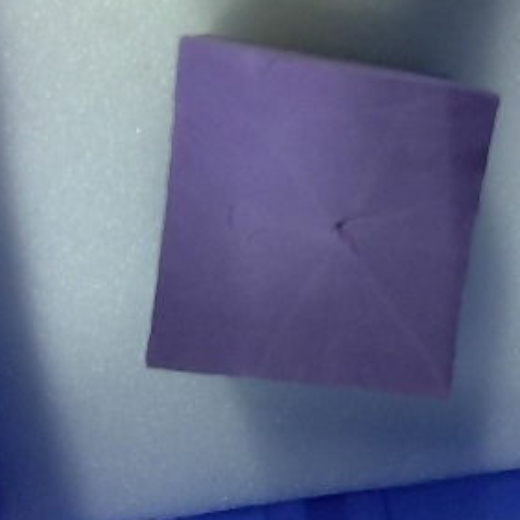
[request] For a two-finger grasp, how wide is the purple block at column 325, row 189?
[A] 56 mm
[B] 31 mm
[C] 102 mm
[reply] A
